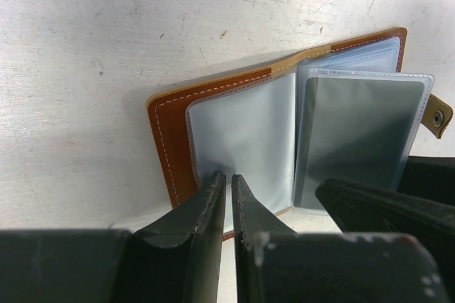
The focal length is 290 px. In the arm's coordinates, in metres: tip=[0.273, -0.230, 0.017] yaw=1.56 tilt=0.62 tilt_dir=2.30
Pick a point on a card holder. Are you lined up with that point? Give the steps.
Card holder: pixel (179, 117)
Spot straight below the gripper: (219, 170)
Offset right in the picture ~ -0.020 m
Offset up in the picture ~ 0.035 m
Picture right, in the arm's axes = (cos(yaw), sin(yaw)) = (cos(1.56), sin(1.56)) = (0.011, 1.000)
Picture up, in the arm's axes = (-sin(yaw), cos(yaw)) = (-1.000, 0.011)
Move = offset right * picture right + offset up * picture up = -0.020 * (0.011, 1.000) + 0.035 * (-1.000, 0.011) = (-0.035, -0.020) m
New position = tip + move = (0.273, -0.230) + (-0.035, -0.020) = (0.238, -0.250) m
Distance to move = sqrt((-0.035)**2 + (-0.020)**2) = 0.040 m
Lined up (within 0.02 m)? 0.040 >= 0.02, so no
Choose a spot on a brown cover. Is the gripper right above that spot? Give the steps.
Brown cover: pixel (169, 103)
Spot straight below the gripper: (219, 170)
Offset right in the picture ~ -0.024 m
Offset up in the picture ~ 0.043 m
Picture right, in the arm's axes = (cos(yaw), sin(yaw)) = (cos(1.56), sin(1.56)) = (0.011, 1.000)
Picture up, in the arm's axes = (-sin(yaw), cos(yaw)) = (-1.000, 0.011)
Move = offset right * picture right + offset up * picture up = -0.024 * (0.011, 1.000) + 0.043 * (-1.000, 0.011) = (-0.043, -0.024) m
New position = tip + move = (0.273, -0.230) + (-0.043, -0.024) = (0.230, -0.254) m
Distance to move = sqrt((-0.043)**2 + (-0.024)**2) = 0.049 m
Lined up (within 0.02 m)? 0.049 >= 0.02, so no
